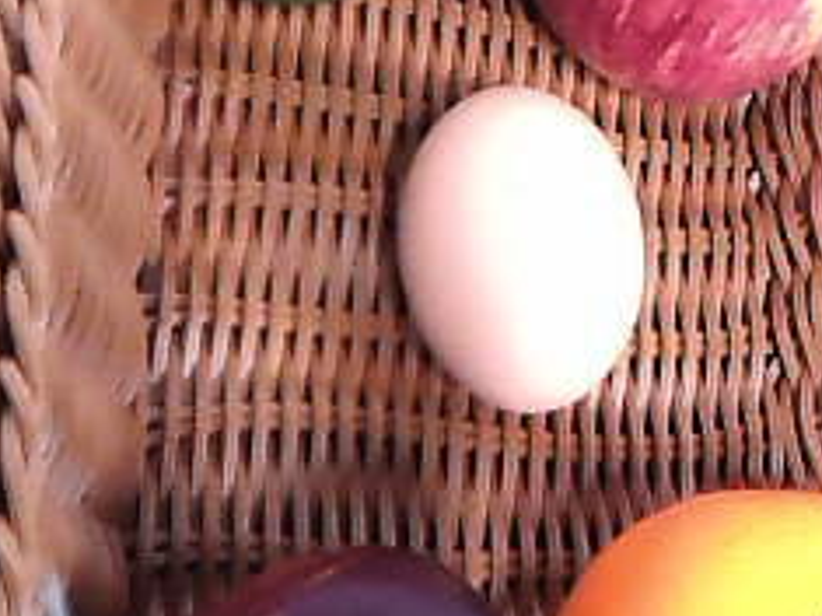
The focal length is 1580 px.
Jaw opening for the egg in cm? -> 4.3 cm
